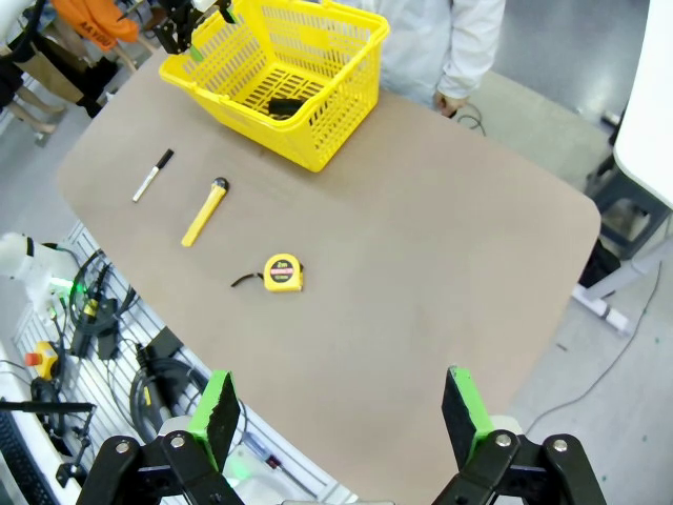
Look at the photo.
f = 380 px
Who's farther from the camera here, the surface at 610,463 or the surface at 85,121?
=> surface at 85,121
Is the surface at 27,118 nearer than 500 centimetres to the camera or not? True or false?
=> true
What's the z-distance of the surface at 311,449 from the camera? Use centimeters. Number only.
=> 51.6
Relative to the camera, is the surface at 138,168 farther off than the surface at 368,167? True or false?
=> true
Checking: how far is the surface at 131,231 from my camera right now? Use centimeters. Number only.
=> 71.3
